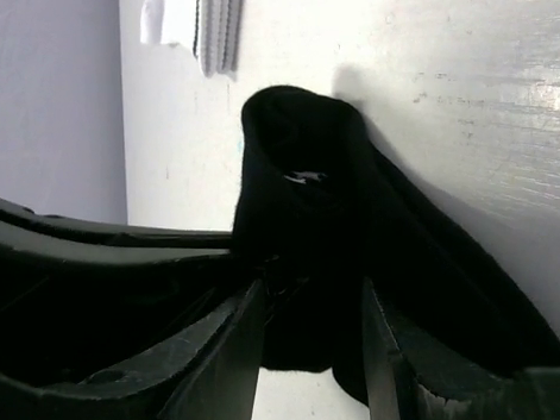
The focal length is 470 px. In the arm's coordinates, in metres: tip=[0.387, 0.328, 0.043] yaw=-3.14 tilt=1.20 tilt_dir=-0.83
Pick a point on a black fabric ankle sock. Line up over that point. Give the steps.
Black fabric ankle sock: pixel (328, 217)
Spot straight below the gripper: (312, 291)
Offset right in the image ≈ 0.005 m
Offset up in the image ≈ 0.024 m
Image right, in the arm's axes = (cos(yaw), sin(yaw)) = (cos(-3.14), sin(-3.14)) = (-1.000, -0.002)
Image up, in the arm's axes = (-sin(yaw), cos(yaw)) = (0.002, -1.000)
Move = offset right × image right + offset up × image up = 0.005 × (-1.000, -0.002) + 0.024 × (0.002, -1.000) = (-0.005, -0.024) m
New position = tip + move = (0.387, 0.328) + (-0.005, -0.024) = (0.382, 0.304) m
Length of the move = √((-0.005)² + (-0.024)²) = 0.025 m
Lined up before the move (within 0.02 m)? 0.025 ≥ 0.02, so no
